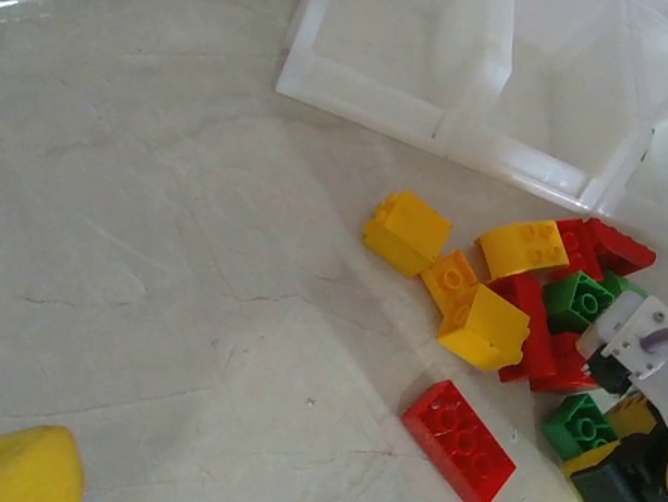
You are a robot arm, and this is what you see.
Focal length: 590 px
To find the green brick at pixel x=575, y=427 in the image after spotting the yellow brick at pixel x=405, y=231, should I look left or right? right
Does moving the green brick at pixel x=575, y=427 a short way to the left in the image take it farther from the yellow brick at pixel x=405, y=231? no
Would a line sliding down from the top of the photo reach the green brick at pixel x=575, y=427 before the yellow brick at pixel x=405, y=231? no
